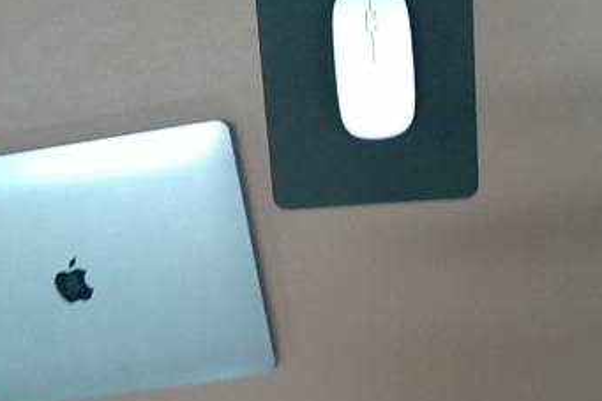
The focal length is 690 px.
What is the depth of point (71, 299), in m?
0.564
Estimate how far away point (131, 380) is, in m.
0.581
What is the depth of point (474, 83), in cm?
53.2
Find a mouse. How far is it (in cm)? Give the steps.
Position in the image: (373, 52)
Edges: (334, 64), (413, 58)
Size in the image = √((413 - 334)² + (64 - 58)²) = 79 px
Actual size ≈ 5.9 cm
Depth = focal length × actual size / size in the image = 690 × 5.9 / 79 = 51.5 cm
